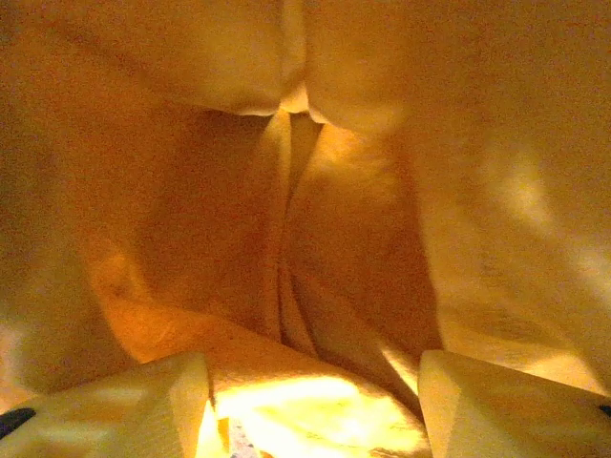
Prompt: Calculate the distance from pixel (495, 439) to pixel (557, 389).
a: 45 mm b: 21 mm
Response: b

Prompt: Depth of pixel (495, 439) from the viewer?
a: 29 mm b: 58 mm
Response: b

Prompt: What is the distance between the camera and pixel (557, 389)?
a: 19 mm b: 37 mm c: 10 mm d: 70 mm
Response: d

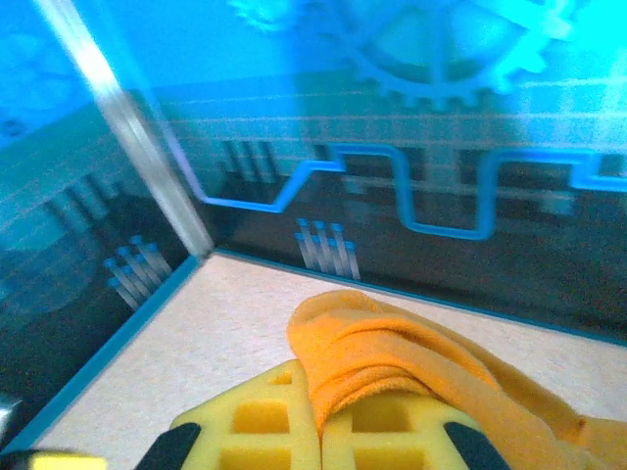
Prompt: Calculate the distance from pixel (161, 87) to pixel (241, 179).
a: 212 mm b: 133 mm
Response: a

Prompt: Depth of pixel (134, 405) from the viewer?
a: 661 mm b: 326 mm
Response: a

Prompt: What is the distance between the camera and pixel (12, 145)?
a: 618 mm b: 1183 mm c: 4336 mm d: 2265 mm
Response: a

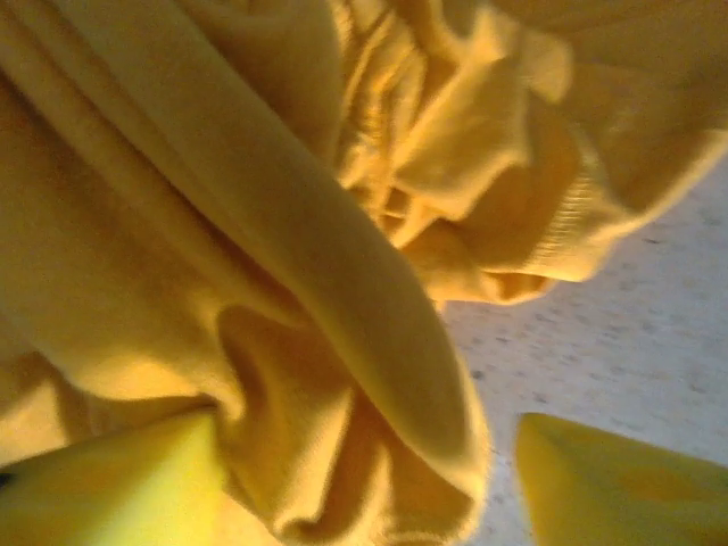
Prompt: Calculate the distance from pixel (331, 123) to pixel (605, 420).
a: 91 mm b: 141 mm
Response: b

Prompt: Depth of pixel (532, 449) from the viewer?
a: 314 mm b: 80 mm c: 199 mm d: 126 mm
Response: b

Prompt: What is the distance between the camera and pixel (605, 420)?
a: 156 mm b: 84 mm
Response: a

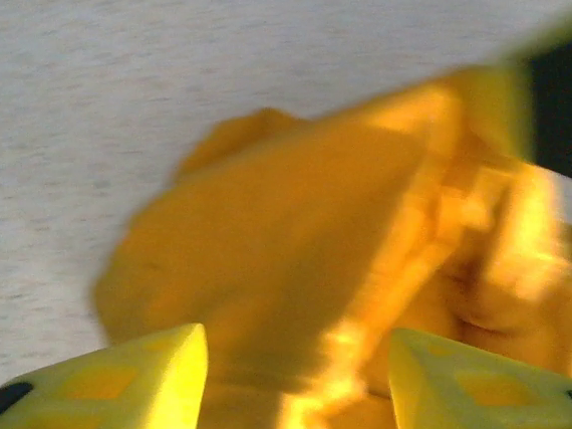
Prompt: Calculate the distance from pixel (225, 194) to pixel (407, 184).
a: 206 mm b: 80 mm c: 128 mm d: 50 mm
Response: b

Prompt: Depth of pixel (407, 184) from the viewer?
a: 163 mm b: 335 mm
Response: a

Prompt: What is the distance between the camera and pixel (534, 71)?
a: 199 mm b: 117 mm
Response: b

